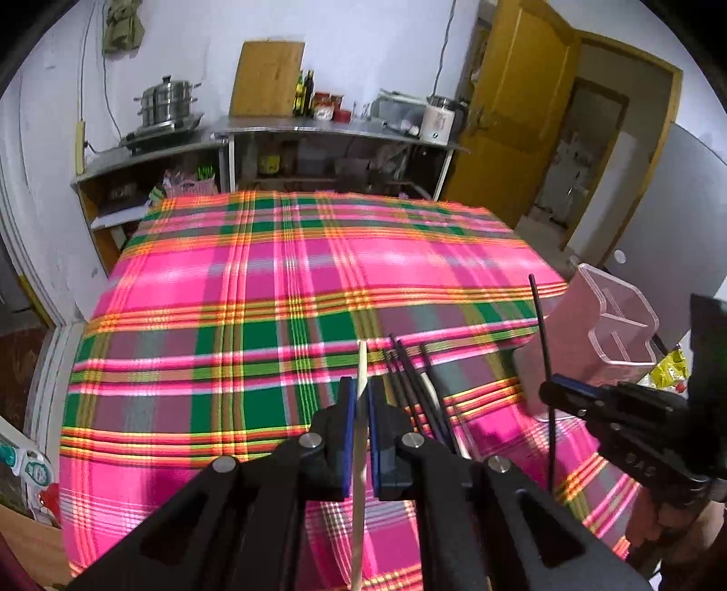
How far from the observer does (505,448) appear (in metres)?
0.213

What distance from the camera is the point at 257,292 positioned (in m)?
0.292

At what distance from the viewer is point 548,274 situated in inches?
17.30

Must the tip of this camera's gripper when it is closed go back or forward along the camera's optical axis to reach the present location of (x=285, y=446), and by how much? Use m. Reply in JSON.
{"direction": "back", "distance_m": 0.057}

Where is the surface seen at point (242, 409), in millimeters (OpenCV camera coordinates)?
(-95, 79, 205)

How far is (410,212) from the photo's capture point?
502 mm

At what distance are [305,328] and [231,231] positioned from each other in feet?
0.703

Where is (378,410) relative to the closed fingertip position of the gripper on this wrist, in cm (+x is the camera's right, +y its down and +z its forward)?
(0.7, -0.1, -3.7)

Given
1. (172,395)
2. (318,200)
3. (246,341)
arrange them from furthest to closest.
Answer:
(318,200), (246,341), (172,395)

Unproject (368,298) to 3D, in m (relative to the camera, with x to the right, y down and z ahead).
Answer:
(0.011, -0.015, 0.309)

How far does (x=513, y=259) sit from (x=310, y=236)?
1.178 ft

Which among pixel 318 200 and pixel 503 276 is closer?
pixel 503 276

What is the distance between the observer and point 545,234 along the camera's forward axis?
101.01 inches

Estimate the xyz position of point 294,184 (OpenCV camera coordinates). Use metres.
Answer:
(-0.343, -0.680, 1.354)

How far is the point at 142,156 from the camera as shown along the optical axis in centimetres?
68.0

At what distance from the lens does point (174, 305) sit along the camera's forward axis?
0.259m

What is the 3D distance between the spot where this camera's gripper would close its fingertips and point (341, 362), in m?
0.124

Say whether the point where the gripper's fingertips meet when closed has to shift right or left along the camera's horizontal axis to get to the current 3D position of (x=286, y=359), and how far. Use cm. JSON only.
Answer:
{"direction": "left", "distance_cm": 6.5}

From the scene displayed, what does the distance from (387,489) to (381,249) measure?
348mm

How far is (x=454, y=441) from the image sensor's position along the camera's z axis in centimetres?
21.2

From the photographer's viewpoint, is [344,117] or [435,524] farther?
[344,117]

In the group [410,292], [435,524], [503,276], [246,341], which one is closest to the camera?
[435,524]

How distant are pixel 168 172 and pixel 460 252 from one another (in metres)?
1.145

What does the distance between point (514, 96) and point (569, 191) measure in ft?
9.114

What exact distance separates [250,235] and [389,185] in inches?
49.51

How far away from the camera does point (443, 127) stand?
103.1 cm
